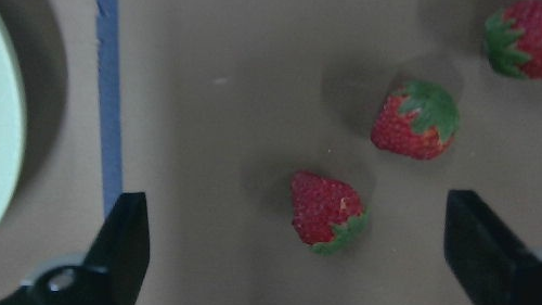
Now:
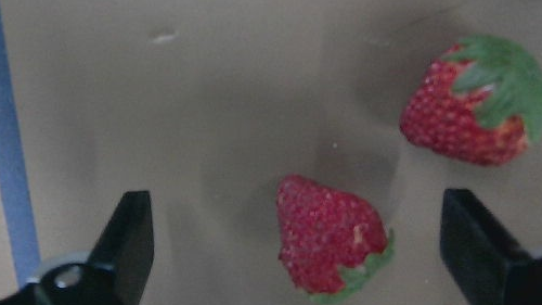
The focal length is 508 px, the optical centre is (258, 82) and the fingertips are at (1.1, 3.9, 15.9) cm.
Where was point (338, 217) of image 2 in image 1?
[330, 193]
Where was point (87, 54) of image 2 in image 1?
[169, 89]
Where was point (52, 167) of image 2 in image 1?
[139, 167]
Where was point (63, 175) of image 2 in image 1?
[146, 171]
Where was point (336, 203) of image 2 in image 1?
[329, 186]
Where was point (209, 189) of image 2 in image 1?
[243, 179]
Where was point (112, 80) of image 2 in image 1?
[184, 107]
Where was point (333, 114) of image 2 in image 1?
[326, 128]
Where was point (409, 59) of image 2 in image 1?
[376, 94]
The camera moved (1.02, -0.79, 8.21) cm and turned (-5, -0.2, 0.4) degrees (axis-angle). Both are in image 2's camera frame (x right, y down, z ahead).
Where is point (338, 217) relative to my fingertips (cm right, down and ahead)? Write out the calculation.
Same point in image 1: (330, 193)
Lens distortion: small
With the camera's turn undone = (330, 193) rotated by (5, 0.2, -0.4) degrees = (331, 147)
Shift in y = 147 − 217 = -70 px
Pixels from centre = 147 − 82 = 65 px
Depth = (focal length × move down − pixels from centre × move ahead) ÷ shift = (508 × (-0.79) − 65 × 8.21) ÷ (-70) = (-401.32 − 533.65) ÷ (-70) = -934.97 ÷ (-70) = 13.4 cm
Right of the camera = (x − centre x) × depth ÷ focal length = (338 − 258) × 13.4 ÷ 508 = 2.1 cm
Down from the camera = (y − centre y) × depth ÷ focal length = (217 − 82) × 13.4 ÷ 508 = 3.6 cm
From the fingertips = (right, down, depth) − fingertips = (2.1, 3.6, 13.4) − (1.1, 3.9, 15.9) = (1.0, -0.3, -2.5) cm
Between the fingers? yes
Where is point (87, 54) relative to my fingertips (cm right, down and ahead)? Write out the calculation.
Same point in image 1: (169, 89)
Lens distortion: small
With the camera's turn undone = (169, 89) rotated by (5, 0.2, -0.4) degrees = (170, 45)
Shift in x = 170 − 87 = 83 px
Pixels from centre = 170 − 258 = -88 px
Depth = (focal length × move right − pixels from centre × move ahead) ÷ shift = (508 × 1.02 − (-88) × 8.21) ÷ 83 = (518.16 − (-722.48)) ÷ 83 = 1240.64 ÷ 83 = 14.9 cm
Right of the camera = (x − centre x) × depth ÷ focal length = (87 − 258) × 14.9 ÷ 508 = -5.0 cm
Down from the camera = (y − centre y) × depth ÷ focal length = (54 − 82) × 14.9 ÷ 508 = -0.8 cm
From the fingertips = (right, down, depth) − fingertips = (-5.0, -0.8, 14.9) − (1.1, 3.9, 15.9) = (-6.1, -4.7, -1.0) cm
Between the fingers? no
